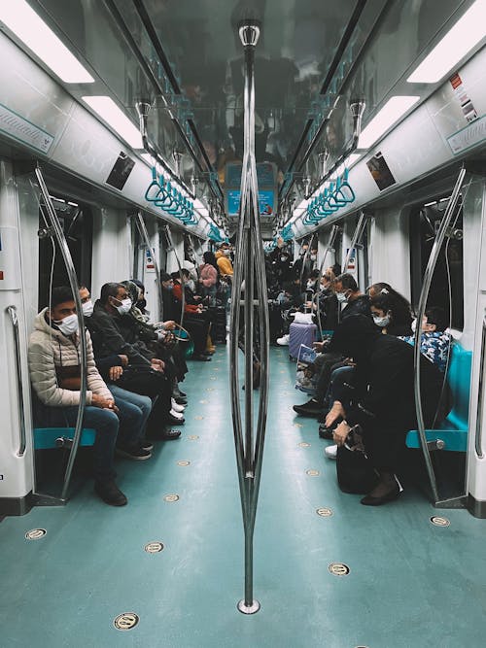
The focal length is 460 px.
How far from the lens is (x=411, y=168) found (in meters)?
3.92

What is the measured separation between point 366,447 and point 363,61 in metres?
2.38

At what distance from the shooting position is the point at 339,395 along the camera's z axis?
4.25 m

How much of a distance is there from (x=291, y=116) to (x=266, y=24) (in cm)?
153

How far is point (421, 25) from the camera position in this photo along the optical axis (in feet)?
7.06

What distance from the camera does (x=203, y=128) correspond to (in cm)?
413

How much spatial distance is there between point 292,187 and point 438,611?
6349 mm

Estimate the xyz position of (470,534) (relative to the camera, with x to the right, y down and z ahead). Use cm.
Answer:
(135, 125, 273)

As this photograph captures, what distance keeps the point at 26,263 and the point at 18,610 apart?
1992 mm

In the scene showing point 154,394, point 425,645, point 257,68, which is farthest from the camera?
point 154,394

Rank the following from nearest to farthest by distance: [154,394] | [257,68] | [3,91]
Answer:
[3,91] < [257,68] < [154,394]

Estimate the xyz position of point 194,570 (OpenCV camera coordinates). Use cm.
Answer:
(-25, 127, 238)

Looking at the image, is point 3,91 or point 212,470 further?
point 212,470

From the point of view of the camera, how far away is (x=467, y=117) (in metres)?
2.71

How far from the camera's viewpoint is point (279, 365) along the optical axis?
7496 mm

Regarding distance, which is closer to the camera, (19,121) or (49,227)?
(19,121)

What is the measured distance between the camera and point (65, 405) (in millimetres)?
3174

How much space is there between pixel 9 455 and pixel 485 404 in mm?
3055

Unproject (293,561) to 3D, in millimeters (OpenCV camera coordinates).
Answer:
(269, 1273, 2477)

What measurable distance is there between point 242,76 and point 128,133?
1543mm

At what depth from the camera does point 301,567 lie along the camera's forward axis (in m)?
2.42

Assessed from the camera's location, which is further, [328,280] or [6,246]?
[328,280]

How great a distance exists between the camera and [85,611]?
209 cm
